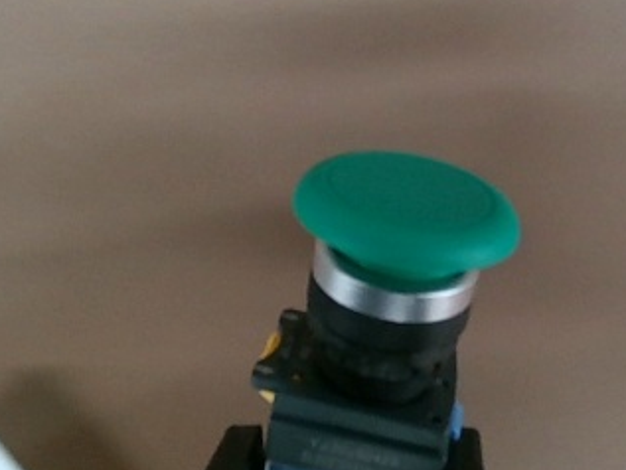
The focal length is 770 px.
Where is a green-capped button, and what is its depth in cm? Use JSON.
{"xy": [411, 218], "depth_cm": 12.6}
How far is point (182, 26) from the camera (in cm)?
34.8
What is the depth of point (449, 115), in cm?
34.9
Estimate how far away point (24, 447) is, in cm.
43.4
